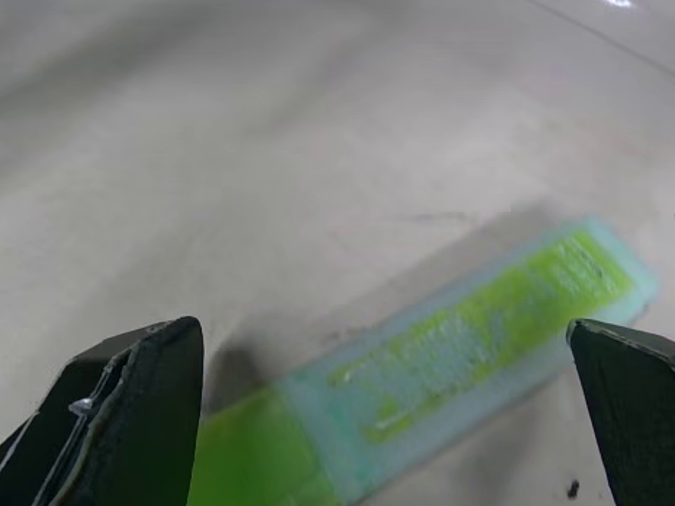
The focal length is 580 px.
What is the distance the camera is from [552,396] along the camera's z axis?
11.4 cm

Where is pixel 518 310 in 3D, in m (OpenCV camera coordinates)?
(0.035, 0.011, 0.112)

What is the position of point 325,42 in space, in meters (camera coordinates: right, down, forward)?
(-0.003, -0.058, 0.162)

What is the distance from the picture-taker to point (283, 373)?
0.112m

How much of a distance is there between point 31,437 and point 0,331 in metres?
0.060

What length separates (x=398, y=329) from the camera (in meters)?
0.108

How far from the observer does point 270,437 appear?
0.313 ft

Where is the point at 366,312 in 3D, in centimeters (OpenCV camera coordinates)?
(0.6, 1.3, 12.1)

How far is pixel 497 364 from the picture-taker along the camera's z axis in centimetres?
10.6

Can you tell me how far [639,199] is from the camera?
14.5 cm

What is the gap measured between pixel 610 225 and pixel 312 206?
2.83 inches

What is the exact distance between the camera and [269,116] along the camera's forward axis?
0.146 m

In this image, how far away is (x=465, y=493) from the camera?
0.103 metres

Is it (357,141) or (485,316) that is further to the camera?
(357,141)

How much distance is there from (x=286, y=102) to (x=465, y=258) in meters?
0.061

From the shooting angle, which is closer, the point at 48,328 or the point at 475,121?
the point at 48,328

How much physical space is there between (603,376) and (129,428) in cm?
7.0

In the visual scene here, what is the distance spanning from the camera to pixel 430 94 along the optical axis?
0.156 metres

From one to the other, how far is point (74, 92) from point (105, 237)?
4.5cm
